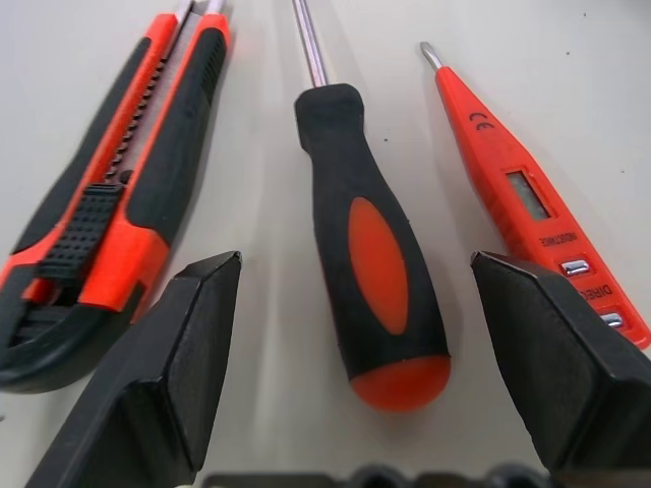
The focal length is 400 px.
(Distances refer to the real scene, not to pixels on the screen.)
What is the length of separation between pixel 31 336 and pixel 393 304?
81mm

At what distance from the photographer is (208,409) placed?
75 millimetres

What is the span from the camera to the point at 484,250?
0.113m

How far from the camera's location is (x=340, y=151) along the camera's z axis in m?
0.112

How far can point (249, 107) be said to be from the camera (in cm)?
14.4

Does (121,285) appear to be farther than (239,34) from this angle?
No

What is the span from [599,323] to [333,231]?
58 mm

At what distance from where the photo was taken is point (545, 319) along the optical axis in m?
0.070

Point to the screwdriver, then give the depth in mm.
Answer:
(371,264), 94 mm

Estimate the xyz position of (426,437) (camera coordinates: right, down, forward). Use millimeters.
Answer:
(23, 44, 90)

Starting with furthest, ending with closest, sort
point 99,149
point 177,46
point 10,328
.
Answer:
point 177,46, point 99,149, point 10,328

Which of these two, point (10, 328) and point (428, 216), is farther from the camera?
point (428, 216)

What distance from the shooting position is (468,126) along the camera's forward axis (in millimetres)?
128

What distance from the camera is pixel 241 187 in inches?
4.98

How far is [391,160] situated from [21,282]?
4.19 inches

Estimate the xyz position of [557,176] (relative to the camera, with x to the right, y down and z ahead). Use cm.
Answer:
(7.2, -2.2, 12.4)

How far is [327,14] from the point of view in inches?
6.62

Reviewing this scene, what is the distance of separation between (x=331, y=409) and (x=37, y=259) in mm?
80
